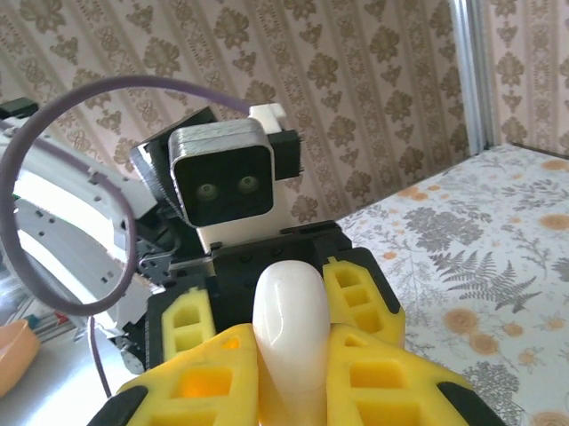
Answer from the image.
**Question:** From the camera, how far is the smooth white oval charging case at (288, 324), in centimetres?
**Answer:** 8.2

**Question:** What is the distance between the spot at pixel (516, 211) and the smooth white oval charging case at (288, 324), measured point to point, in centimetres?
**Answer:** 62.6

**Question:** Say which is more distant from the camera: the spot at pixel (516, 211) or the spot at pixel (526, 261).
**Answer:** spot at pixel (516, 211)

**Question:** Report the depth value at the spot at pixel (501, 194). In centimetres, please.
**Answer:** 62.6

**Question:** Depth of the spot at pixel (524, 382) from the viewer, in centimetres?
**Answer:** 35.5

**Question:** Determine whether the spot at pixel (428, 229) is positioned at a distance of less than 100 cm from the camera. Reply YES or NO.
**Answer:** YES

